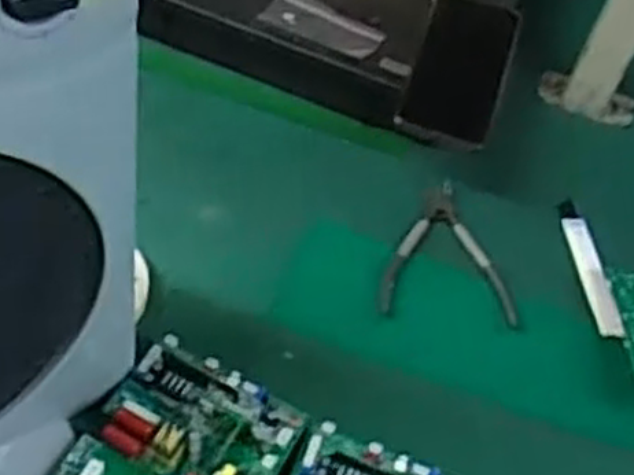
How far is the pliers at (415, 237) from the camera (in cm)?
84.7
